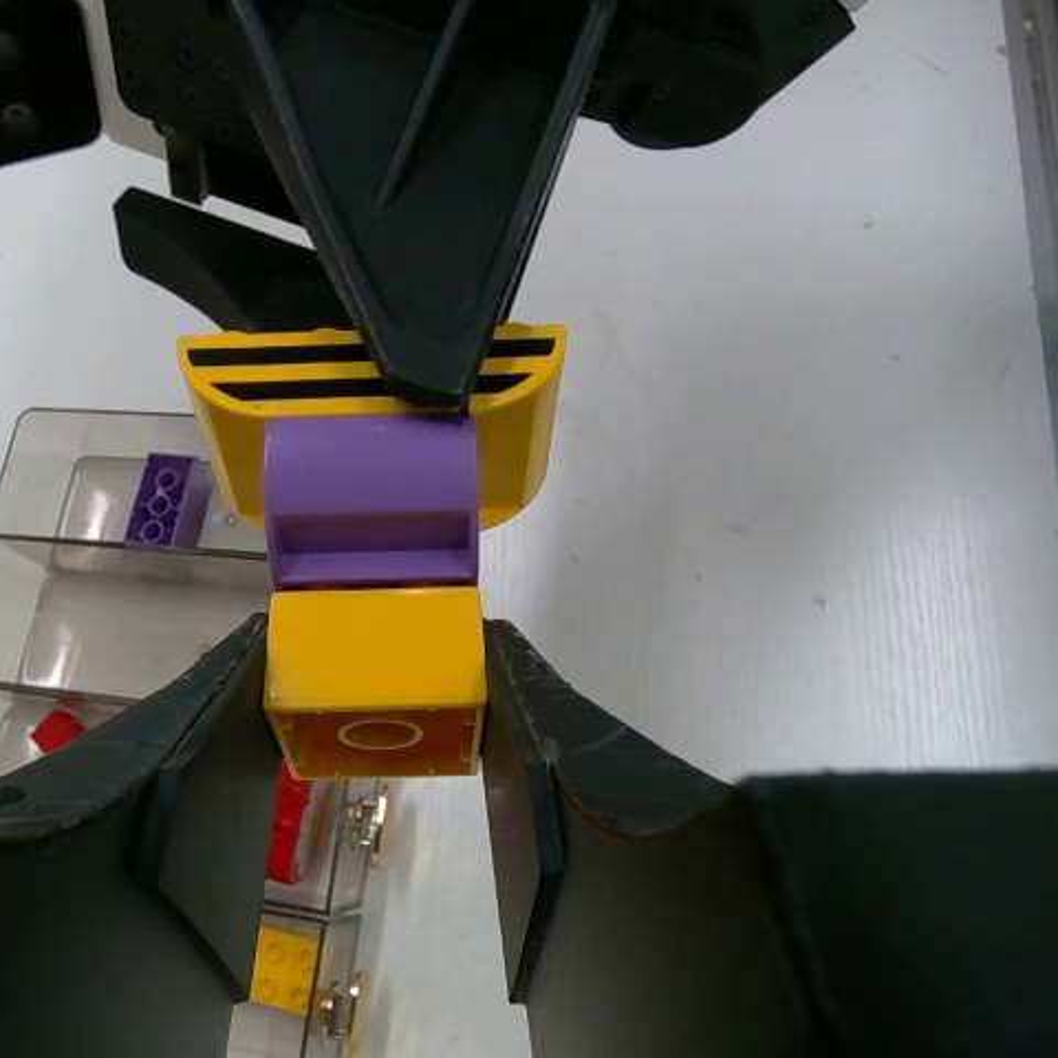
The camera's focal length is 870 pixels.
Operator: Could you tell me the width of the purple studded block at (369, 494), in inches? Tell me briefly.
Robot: The purple studded block at (369, 494) measures 1.2 in across.
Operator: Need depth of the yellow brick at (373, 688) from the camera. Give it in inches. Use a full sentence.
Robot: Relative to the camera, the yellow brick at (373, 688) sits at a depth of 4.7 in.
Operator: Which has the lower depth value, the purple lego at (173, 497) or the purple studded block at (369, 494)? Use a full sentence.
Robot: In this photo, of the purple lego at (173, 497) and the purple studded block at (369, 494), the one closer to the camera is the purple studded block.
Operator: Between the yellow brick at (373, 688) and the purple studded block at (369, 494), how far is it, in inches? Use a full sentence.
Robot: The Euclidean distance from the purple studded block at (369, 494) to the yellow brick at (373, 688) measures 1.1 in.
